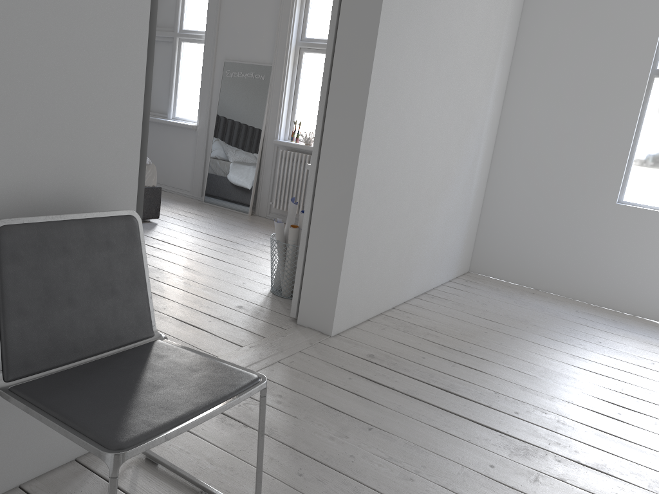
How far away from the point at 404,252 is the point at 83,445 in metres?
2.70

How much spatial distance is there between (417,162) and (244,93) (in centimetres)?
308

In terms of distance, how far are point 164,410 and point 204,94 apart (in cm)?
552

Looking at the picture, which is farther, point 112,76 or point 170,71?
point 170,71

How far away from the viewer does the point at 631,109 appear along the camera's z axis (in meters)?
4.17

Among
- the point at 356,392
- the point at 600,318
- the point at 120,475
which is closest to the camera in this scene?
the point at 120,475

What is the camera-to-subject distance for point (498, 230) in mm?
4771

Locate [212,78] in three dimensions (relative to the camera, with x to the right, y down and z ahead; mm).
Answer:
(-1273, -1802, 6184)

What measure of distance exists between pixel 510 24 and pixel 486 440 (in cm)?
330

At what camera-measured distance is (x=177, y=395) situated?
1303 millimetres

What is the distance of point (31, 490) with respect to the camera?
1.59 meters

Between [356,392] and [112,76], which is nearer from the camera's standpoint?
[112,76]

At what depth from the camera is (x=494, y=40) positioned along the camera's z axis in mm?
4101

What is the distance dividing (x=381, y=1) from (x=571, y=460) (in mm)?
2121

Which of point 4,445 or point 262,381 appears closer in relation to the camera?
point 262,381

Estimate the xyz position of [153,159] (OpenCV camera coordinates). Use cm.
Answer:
(-211, -102, 684)

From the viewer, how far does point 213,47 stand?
6127 millimetres

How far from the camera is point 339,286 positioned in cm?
296

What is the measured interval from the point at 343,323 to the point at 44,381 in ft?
6.39

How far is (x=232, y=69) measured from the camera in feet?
19.8

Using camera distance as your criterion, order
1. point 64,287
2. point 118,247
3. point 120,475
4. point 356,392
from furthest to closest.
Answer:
point 356,392 > point 120,475 > point 118,247 > point 64,287

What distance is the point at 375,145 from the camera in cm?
293

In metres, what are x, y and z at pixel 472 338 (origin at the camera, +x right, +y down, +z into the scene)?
(0.83, 0.54, 3.30)
